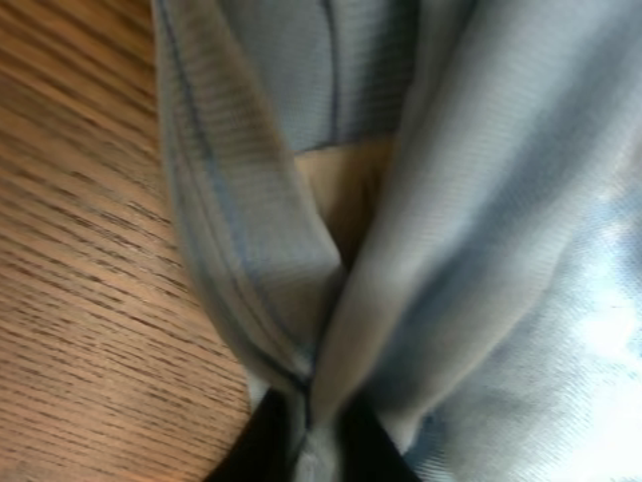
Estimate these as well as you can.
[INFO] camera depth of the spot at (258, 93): 2.8 inches.
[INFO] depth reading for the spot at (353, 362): 3.6 inches.
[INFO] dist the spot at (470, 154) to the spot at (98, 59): 2.5 inches.
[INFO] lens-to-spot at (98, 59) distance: 2.6 inches.
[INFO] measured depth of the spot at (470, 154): 3.0 inches.
